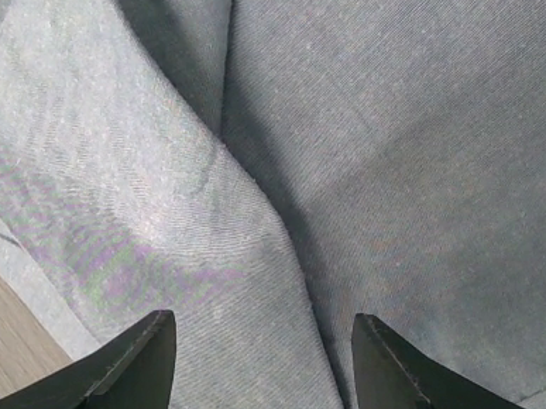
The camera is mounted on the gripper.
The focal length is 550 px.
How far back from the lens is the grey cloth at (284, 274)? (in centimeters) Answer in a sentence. The grey cloth at (284, 274) lies at roughly 17.2cm from the camera.
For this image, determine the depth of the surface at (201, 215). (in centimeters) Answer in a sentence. The surface at (201, 215) lies at roughly 18.0cm from the camera.
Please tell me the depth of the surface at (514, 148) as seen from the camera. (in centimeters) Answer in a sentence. Along the camera's viewing axis, the surface at (514, 148) is 13.4cm out.
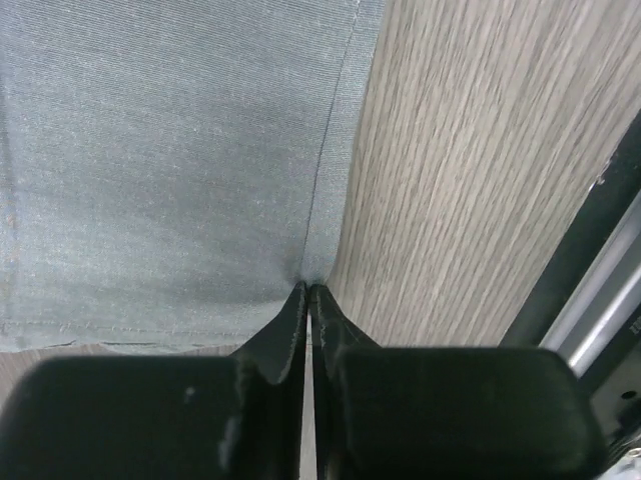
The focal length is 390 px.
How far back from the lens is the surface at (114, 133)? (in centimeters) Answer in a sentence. The surface at (114, 133) lies at roughly 11.6cm from the camera.
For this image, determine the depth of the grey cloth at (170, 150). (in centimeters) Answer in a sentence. The grey cloth at (170, 150) lies at roughly 11.9cm from the camera.
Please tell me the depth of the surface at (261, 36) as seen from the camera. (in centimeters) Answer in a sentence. Along the camera's viewing axis, the surface at (261, 36) is 10.1cm out.
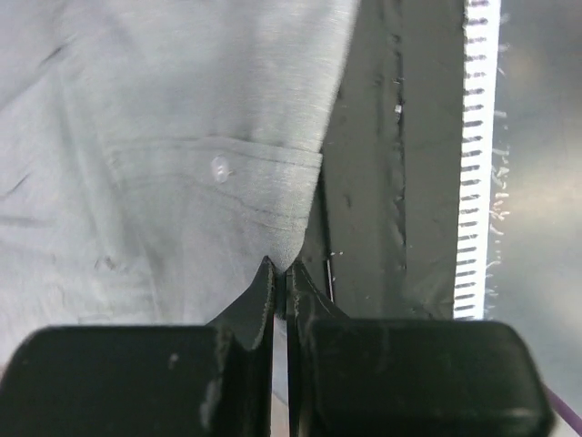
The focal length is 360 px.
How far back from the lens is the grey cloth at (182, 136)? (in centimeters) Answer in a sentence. The grey cloth at (182, 136) lies at roughly 24.1cm from the camera.
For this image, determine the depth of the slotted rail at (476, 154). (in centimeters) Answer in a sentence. The slotted rail at (476, 154) lies at roughly 26.2cm from the camera.
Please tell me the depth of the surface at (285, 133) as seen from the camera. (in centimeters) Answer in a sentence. Along the camera's viewing axis, the surface at (285, 133) is 24.1cm out.
